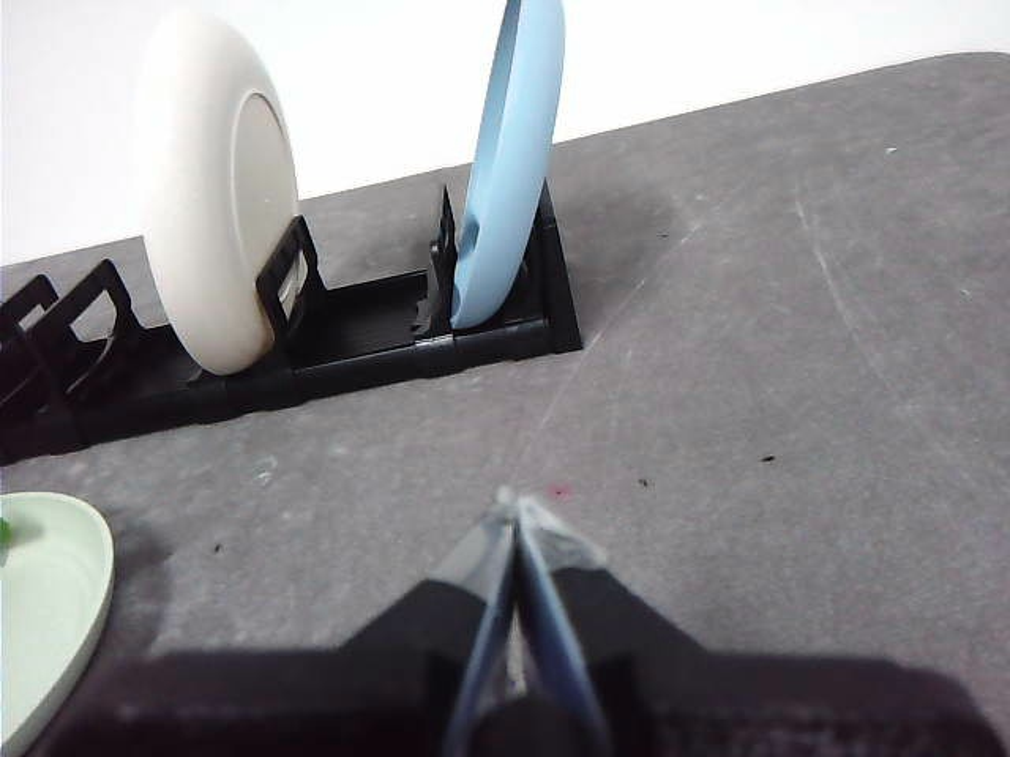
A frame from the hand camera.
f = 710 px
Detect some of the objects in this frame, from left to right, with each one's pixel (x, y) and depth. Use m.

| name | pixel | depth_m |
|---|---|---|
| white plate | [56, 573] | 0.327 |
| black dish rack | [60, 393] | 0.409 |
| white plate | [216, 188] | 0.328 |
| light blue plate | [508, 171] | 0.306 |

